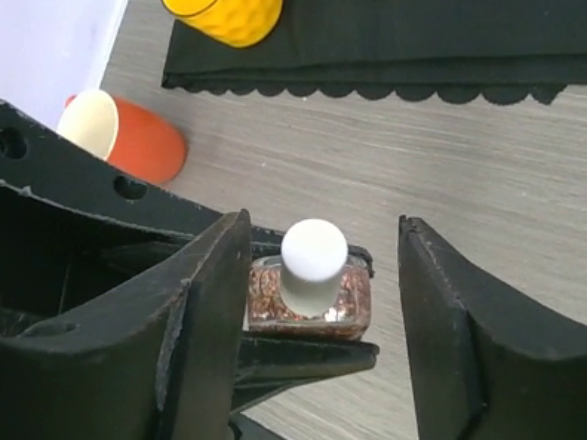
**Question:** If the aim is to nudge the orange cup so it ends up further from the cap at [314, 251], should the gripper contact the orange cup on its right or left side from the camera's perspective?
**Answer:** right

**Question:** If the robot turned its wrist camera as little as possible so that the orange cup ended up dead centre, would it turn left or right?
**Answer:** left

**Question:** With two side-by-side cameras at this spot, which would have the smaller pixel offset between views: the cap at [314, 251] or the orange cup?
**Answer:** the orange cup

